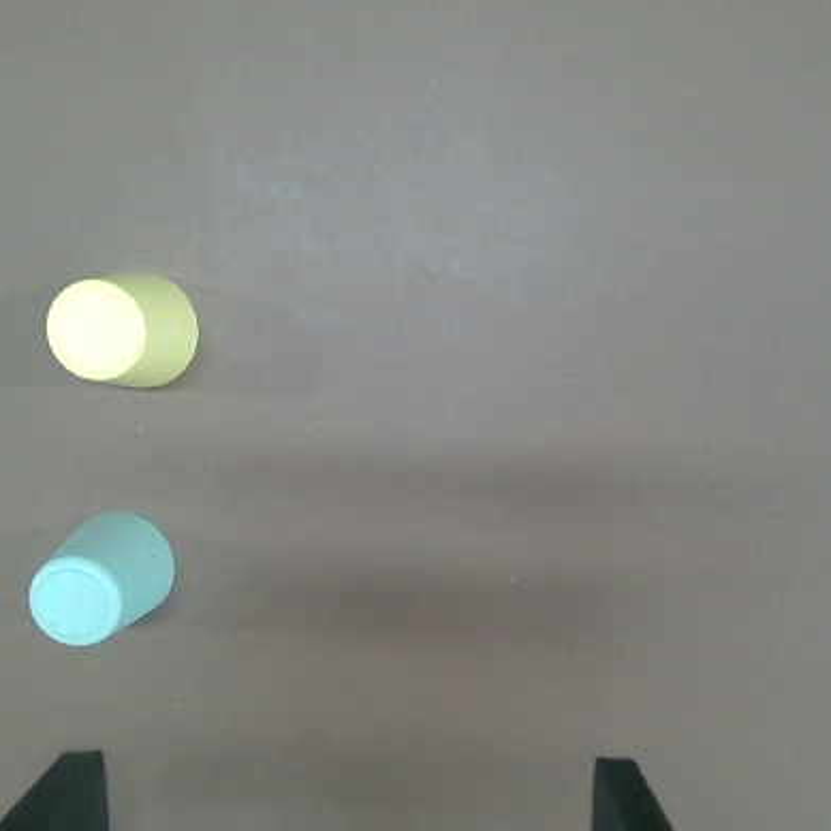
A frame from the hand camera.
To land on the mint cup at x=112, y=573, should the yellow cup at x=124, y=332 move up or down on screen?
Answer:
down
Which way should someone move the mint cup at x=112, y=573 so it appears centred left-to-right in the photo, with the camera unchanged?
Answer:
right
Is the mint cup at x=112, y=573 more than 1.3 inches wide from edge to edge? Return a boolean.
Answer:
true
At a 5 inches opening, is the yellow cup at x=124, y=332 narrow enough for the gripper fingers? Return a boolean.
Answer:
true
